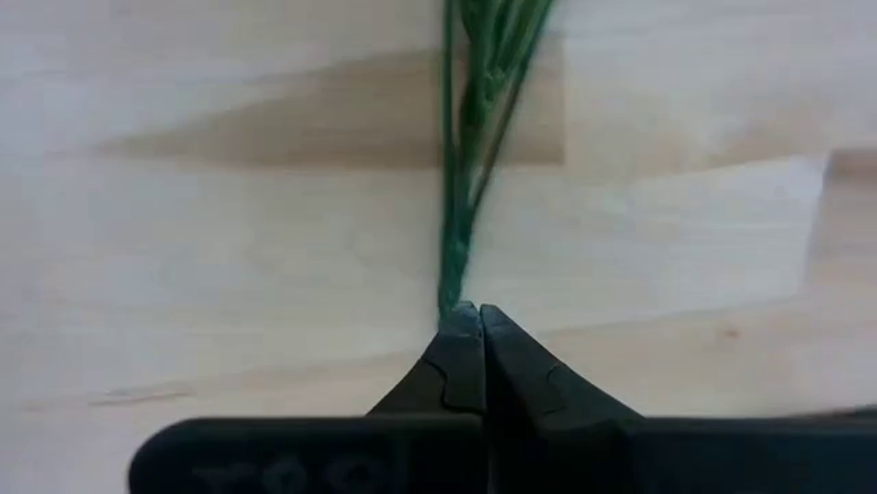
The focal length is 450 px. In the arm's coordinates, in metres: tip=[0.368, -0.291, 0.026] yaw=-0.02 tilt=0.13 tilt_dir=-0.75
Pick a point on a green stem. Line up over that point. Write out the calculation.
Green stem: pixel (452, 247)
Spot straight below the gripper: (470, 288)
Gap right in the image ≈ -0.005 m
Gap up in the image ≈ 0.013 m
Image right, in the arm's axes = (cos(yaw), sin(yaw)) = (cos(-0.02), sin(-0.02)) = (1.000, -0.020)
Image up, in the arm's axes = (-sin(yaw), cos(yaw)) = (0.020, 1.000)
Move = gap right · image right + gap up · image up = -0.005 · (1.000, -0.020) + 0.013 · (0.020, 1.000) = (-0.005, 0.013) m
Target = tip + move = (0.368, -0.291) + (-0.005, 0.013) = (0.363, -0.278) m
Distance to move = √((-0.005)² + 0.013²) = 0.014 m
Lined up already (within 0.02 m)? 0.014 < 0.02, so yes
